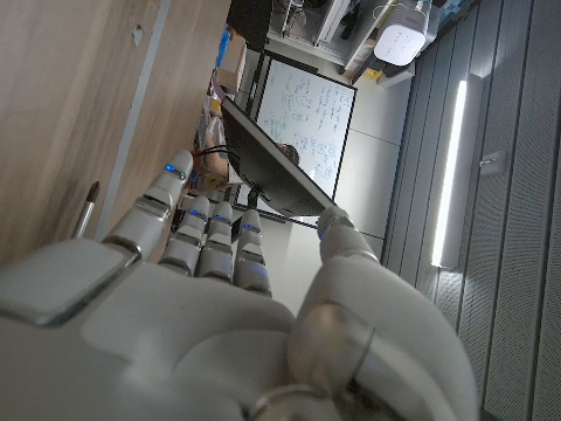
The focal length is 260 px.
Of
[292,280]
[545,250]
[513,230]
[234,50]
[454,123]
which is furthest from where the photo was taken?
[292,280]

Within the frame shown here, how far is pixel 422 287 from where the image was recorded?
6.296 feet

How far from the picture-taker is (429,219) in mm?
2009

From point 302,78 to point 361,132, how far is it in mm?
741

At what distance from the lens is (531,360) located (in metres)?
1.213

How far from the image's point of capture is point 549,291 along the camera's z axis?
1218 mm

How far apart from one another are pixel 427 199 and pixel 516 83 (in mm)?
813

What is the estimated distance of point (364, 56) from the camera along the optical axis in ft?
7.341

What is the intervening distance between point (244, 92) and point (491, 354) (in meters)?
2.255

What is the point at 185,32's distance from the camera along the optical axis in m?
0.317

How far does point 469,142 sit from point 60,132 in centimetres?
216.9

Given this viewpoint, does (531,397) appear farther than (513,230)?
No

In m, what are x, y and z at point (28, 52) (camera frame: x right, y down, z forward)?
(-0.121, -0.070, 0.121)

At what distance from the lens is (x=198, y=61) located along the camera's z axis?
40.0 centimetres

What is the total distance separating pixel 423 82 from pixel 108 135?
9.515 ft

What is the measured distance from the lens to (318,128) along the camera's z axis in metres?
2.202

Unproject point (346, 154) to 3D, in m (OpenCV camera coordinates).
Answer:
(0.610, -0.476, 2.460)

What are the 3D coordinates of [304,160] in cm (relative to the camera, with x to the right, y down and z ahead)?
(19.4, -38.0, 217.5)

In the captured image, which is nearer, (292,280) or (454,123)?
(454,123)

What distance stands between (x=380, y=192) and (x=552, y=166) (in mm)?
1227

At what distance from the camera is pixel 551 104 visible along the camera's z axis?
4.649 ft

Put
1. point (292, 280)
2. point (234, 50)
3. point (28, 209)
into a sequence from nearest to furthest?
point (28, 209), point (234, 50), point (292, 280)
